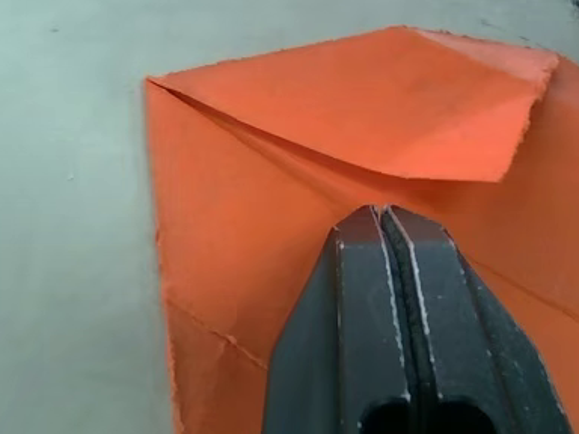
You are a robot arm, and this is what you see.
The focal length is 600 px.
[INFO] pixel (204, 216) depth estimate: 3.9in
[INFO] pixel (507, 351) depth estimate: 2.5in
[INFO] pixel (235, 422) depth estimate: 3.2in
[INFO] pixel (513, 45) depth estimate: 5.3in
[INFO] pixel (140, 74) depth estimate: 4.7in
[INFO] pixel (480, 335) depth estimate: 2.5in
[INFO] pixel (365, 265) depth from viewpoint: 2.7in
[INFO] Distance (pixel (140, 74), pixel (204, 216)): 1.5in
